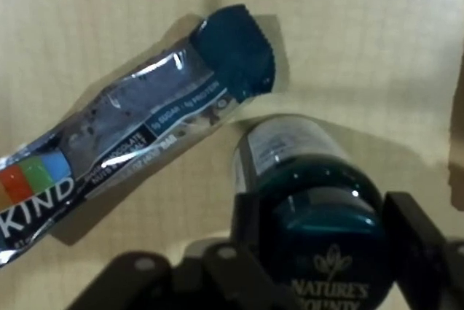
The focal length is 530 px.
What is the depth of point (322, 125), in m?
0.25
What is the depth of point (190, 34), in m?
0.22
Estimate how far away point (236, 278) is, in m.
0.12
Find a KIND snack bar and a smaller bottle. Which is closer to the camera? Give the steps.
KIND snack bar: pixel (108, 138), depth ≈ 22.4 cm
Smaller bottle: pixel (329, 257), depth ≈ 15.0 cm
Compare the depths: 15.0 < 22.4
Answer: smaller bottle
